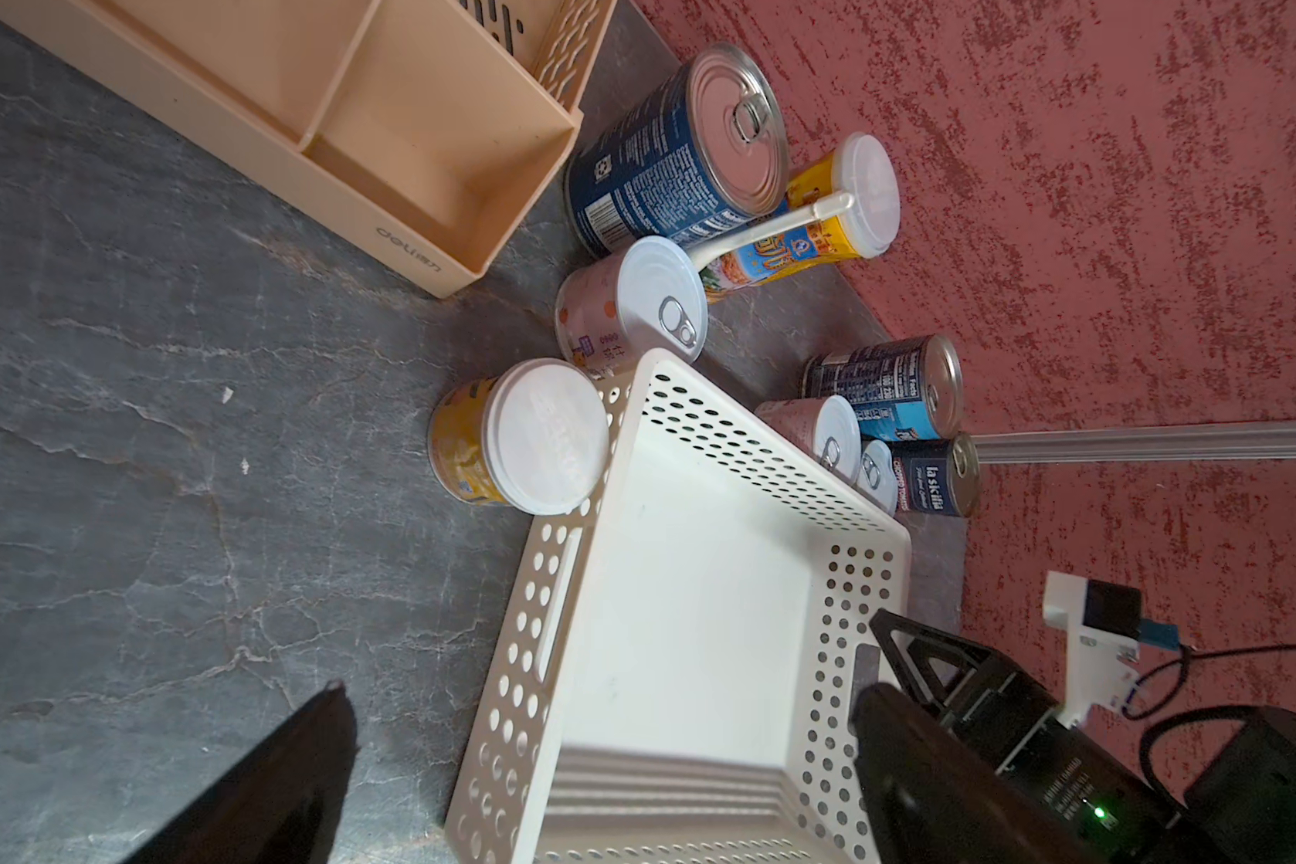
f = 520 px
In reality, the blue-labelled can at (683, 171) is 3.3 inches wide.
The distance between the lens and the blue-labelled can at (683, 171) is 10.7 inches.
